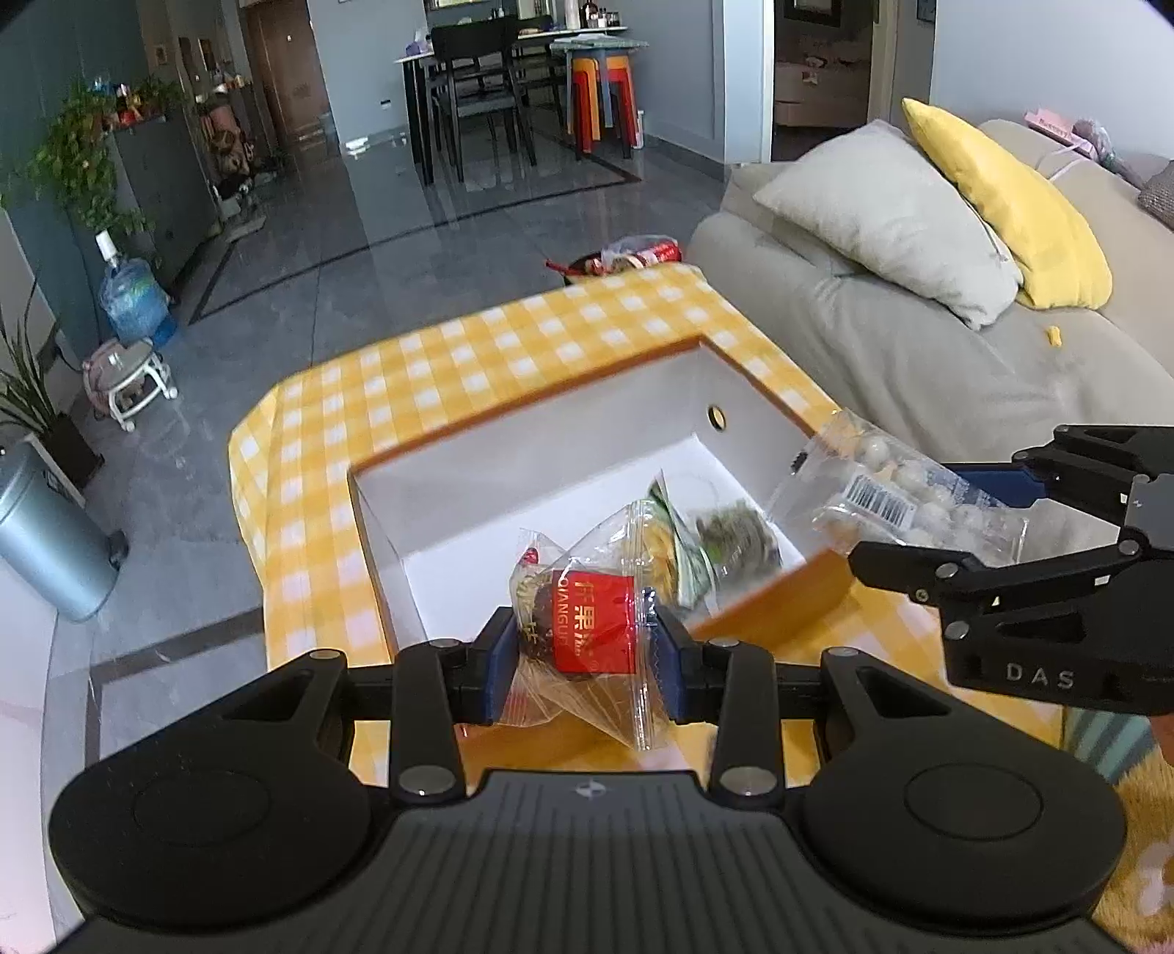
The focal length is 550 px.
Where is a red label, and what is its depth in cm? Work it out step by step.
Pixel: (593, 607)
Endpoints: (594, 572), (594, 673)
Size in the image = 673 − 572 = 101 px
Physical size ≈ 2.5 cm
Distance = focal length × physical size ÷ size in the image = 550 × 2.5 ÷ 101 = 13.6 cm
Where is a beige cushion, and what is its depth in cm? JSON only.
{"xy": [862, 190], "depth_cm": 65.5}
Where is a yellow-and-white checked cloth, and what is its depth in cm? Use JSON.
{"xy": [340, 412], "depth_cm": 58.2}
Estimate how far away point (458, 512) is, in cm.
43.1
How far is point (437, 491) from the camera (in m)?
0.406
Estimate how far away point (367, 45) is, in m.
2.988
